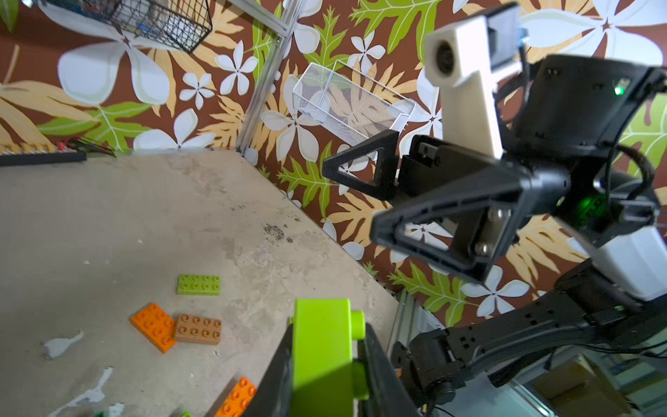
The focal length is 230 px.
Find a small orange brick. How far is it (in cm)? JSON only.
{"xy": [151, 320], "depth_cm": 32.2}
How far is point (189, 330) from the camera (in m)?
0.329
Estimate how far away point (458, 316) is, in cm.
67.6
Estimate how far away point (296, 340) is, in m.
0.072
